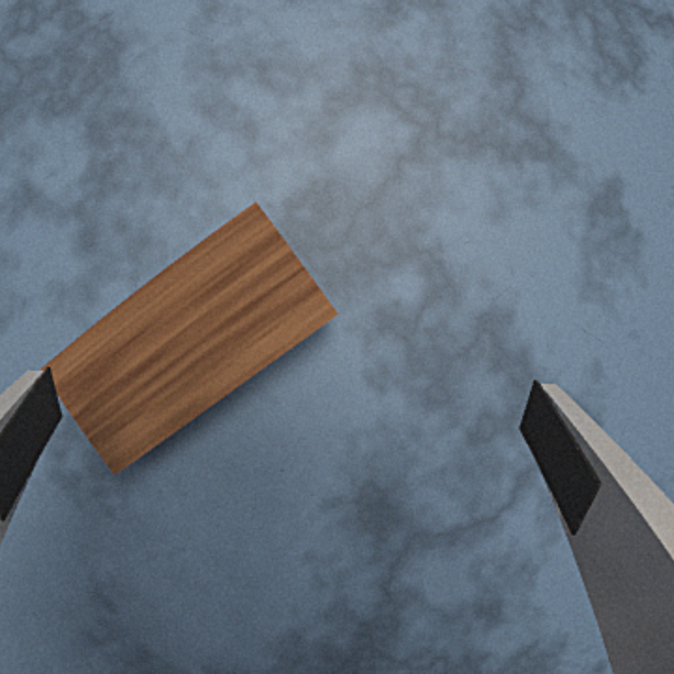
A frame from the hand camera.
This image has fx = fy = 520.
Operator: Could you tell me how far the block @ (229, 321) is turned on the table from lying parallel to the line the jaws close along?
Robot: Roughly 37 degrees.
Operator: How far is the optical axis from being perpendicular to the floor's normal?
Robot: Roughly 85 degrees.
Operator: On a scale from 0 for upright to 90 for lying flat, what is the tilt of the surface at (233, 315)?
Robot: Roughly 90 degrees.
